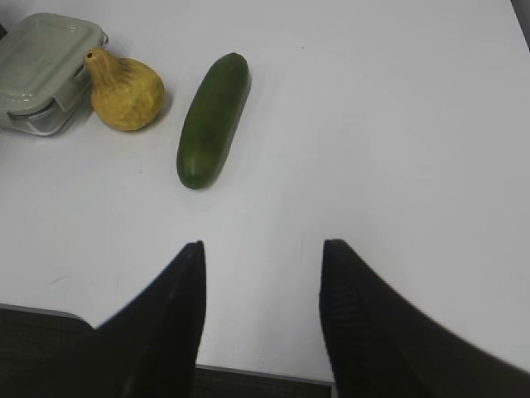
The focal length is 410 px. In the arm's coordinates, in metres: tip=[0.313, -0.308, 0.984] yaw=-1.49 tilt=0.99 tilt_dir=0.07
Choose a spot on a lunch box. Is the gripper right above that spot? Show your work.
Lunch box: at (42, 70)
Where the gripper would land: (251, 375)
Gap right in the picture ≈ -0.202 m
Gap up in the picture ≈ 0.264 m
Picture right, in the arm's axes = (cos(yaw), sin(yaw)) = (cos(-1.49), sin(-1.49)) = (0.081, -0.997)
Picture up, in the arm's axes = (-sin(yaw), cos(yaw)) = (0.997, 0.081)
Move = gap right * picture right + gap up * picture up = -0.202 * (0.081, -0.997) + 0.264 * (0.997, 0.081) = (0.247, 0.223) m
New position = tip + move = (0.313, -0.308) + (0.247, 0.223) = (0.560, -0.085) m
Length of the move = sqrt(0.247^2 + 0.223^2) = 0.333 m
Lined up (within 0.02 m)? 0.333 >= 0.02, so no
